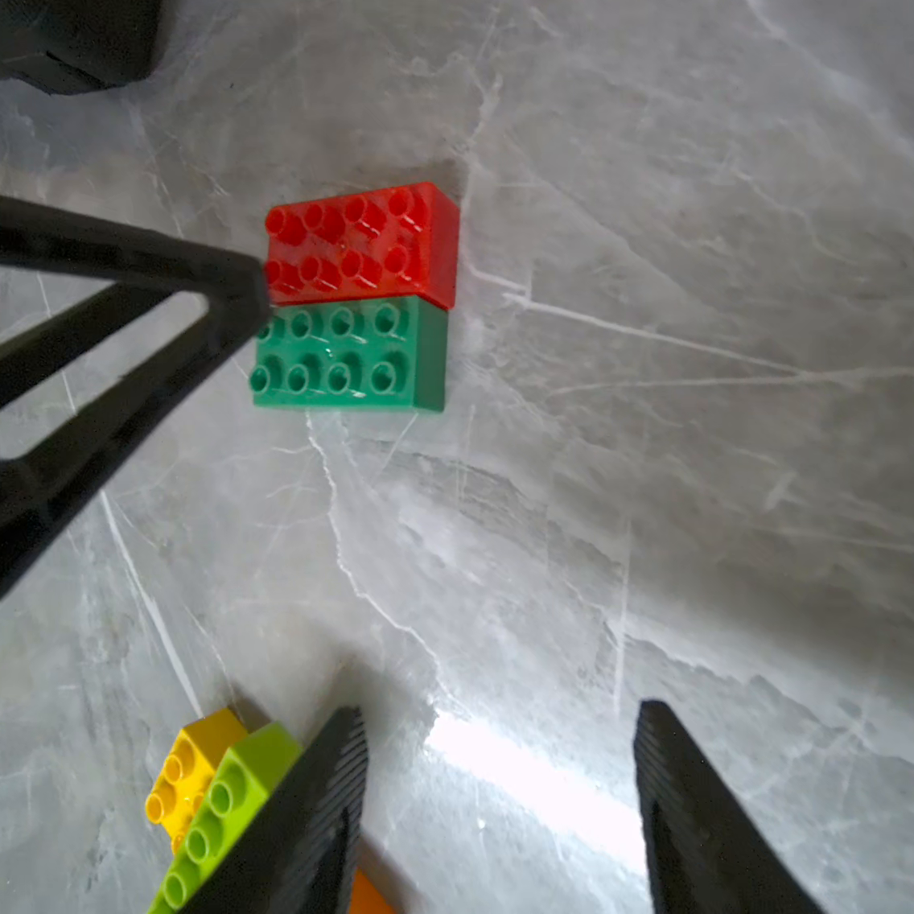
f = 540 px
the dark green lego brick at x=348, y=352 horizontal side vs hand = left
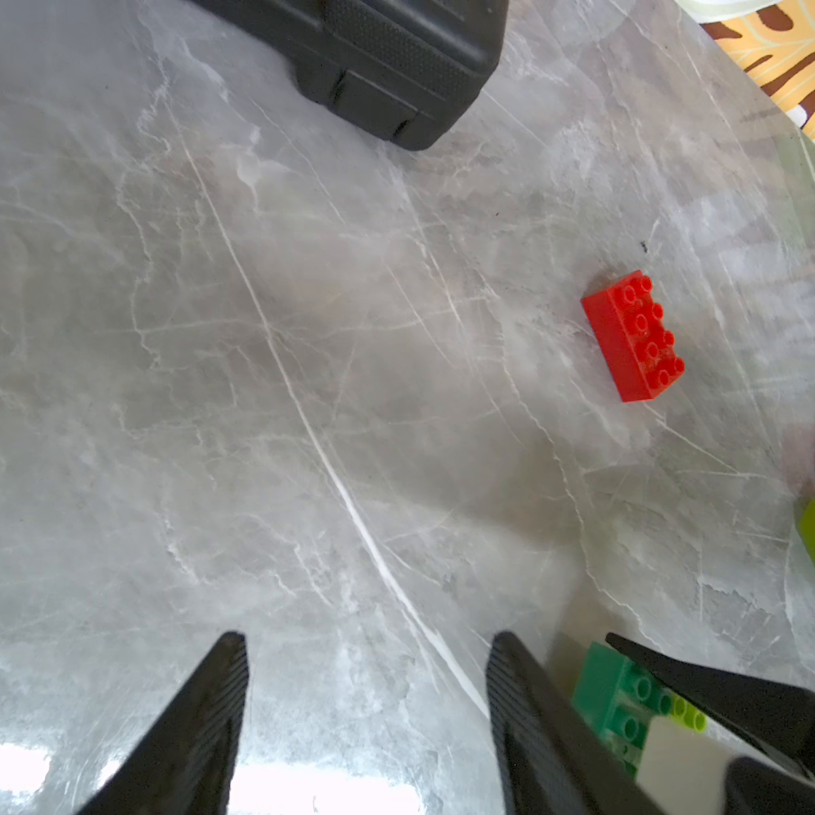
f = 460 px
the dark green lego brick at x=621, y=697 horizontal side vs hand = right
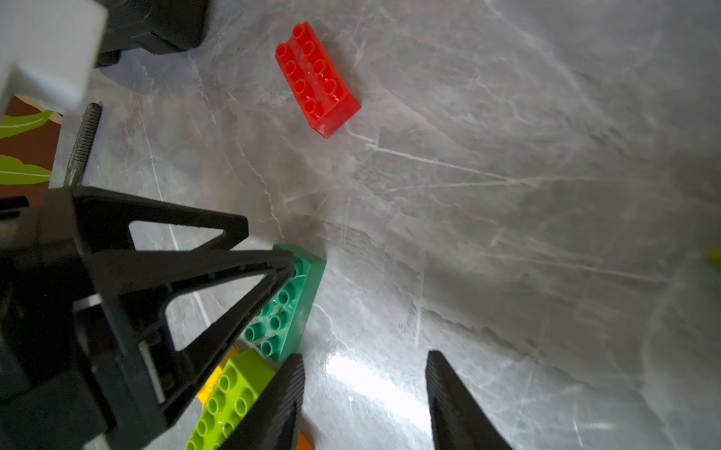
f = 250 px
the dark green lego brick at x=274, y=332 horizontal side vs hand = left
